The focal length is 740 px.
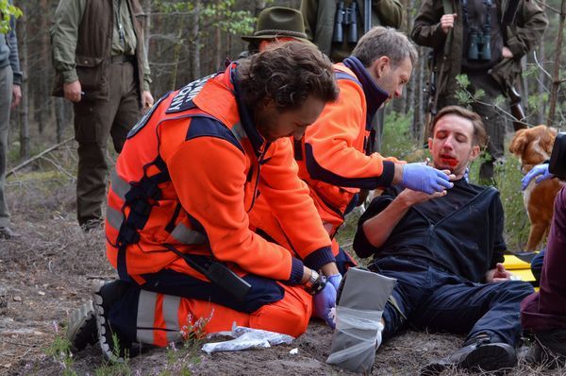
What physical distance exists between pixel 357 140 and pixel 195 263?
4.33 ft

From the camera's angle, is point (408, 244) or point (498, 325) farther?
point (408, 244)

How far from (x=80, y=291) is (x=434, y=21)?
4.30 meters

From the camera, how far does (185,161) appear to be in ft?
9.38

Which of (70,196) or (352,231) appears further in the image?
(70,196)

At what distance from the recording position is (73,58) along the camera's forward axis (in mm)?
5832

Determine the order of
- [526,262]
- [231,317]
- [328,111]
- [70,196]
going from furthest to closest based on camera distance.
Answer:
[70,196] → [526,262] → [328,111] → [231,317]

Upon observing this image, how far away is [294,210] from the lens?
3.49 meters

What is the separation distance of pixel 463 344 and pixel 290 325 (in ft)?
2.56

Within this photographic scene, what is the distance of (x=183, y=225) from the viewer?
122 inches

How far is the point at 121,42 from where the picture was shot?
614cm

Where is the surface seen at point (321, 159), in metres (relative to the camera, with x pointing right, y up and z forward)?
(0.20, 0.15, 3.78)

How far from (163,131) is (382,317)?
1355 millimetres

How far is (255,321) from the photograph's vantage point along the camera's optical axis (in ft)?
10.7

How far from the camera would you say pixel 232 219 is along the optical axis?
2998 millimetres

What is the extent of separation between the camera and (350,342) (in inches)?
122

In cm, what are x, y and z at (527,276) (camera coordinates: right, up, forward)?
(147, -53, 444)

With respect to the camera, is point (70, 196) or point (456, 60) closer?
point (456, 60)

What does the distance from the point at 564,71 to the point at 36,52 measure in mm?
17406

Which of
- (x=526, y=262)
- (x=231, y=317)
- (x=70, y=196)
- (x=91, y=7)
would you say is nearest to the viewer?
(x=231, y=317)

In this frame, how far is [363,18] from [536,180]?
7.62 feet

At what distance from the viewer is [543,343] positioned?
322 centimetres

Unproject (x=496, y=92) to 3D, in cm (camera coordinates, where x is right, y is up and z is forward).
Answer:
(203, 91, 699)
